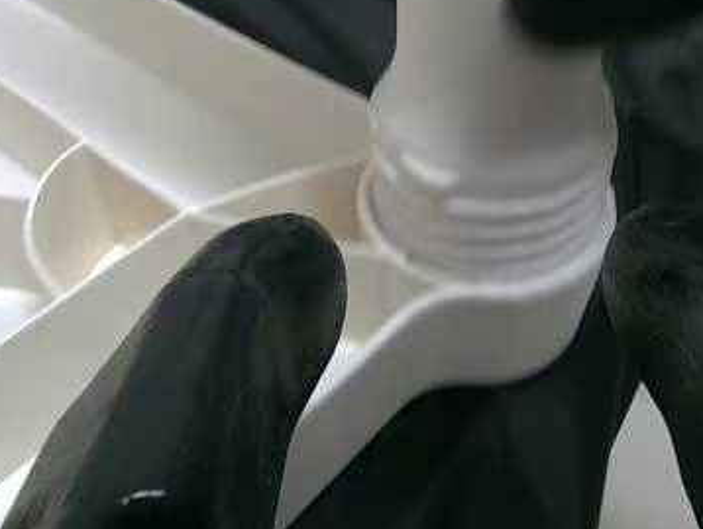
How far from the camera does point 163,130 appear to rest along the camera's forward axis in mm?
233

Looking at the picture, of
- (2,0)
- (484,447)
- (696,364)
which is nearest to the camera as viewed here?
(696,364)

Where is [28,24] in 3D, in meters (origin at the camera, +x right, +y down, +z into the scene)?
(-0.109, -0.081, 0.271)

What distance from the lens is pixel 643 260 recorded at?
0.087 meters

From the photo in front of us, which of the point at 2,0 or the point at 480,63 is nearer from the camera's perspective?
the point at 480,63

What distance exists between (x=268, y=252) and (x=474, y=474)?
92 millimetres

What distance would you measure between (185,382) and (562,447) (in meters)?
0.127

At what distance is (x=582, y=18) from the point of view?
104mm

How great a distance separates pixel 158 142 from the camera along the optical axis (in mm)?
227

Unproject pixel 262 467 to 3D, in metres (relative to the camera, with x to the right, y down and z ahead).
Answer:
(-0.008, 0.017, 0.072)

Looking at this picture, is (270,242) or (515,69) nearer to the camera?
(270,242)

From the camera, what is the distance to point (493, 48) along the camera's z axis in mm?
119

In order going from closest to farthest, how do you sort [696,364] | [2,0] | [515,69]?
[696,364] < [515,69] < [2,0]

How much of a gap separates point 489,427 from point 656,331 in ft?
0.302

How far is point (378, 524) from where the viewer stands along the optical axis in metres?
0.154

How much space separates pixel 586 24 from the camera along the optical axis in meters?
0.104

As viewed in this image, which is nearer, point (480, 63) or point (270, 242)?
point (270, 242)

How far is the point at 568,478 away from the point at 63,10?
8.76 inches

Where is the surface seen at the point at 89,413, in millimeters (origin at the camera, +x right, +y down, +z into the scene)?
(-20, 12, 66)

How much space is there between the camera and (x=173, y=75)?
0.254m

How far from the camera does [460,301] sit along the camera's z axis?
16.0 cm

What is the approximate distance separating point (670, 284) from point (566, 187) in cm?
6.5

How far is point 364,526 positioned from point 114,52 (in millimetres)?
184
